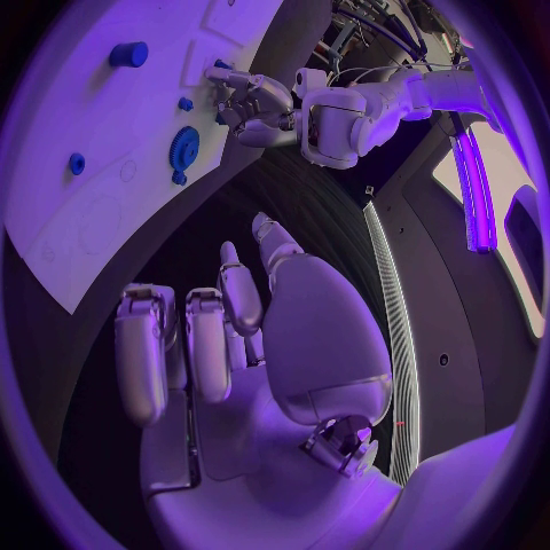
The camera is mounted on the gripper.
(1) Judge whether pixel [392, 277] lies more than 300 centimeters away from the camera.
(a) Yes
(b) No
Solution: (b) No
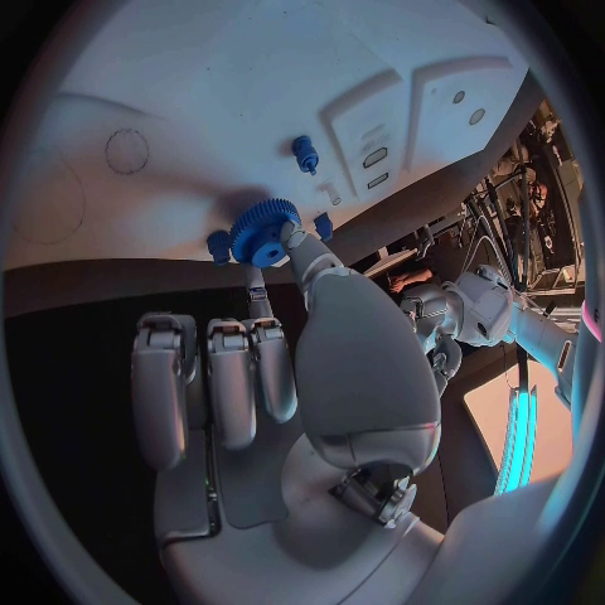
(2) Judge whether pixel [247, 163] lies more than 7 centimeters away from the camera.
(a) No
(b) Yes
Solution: (b) Yes
